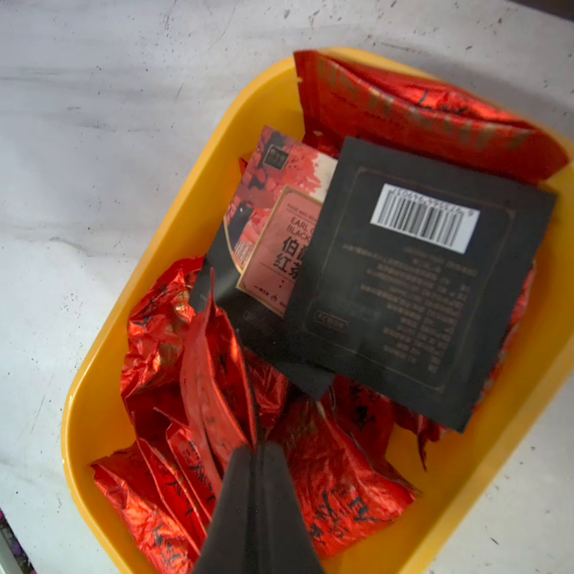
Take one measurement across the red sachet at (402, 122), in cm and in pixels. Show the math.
Physical span ≈ 10.8 cm
Edges: (300, 98), (567, 162)
Span in the image = √((567 − 300)² + (162 − 98)²) = 275 px
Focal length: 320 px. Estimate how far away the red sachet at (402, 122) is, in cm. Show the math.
Depth = focal length × physical span / span in the image = 320 × 10.8 / 275 = 12.6 cm
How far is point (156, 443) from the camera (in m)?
0.16
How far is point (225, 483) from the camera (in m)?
0.08
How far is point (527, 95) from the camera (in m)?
0.17
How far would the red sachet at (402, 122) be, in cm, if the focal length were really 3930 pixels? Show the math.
Depth = focal length × physical span / span in the image = 3930 × 10.8 / 275 = 154.3 cm
